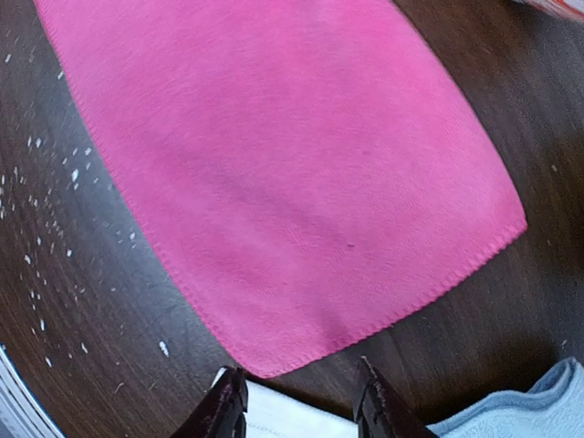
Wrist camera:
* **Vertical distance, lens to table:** 13 cm
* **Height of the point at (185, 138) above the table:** 0 cm
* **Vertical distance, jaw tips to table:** 4 cm
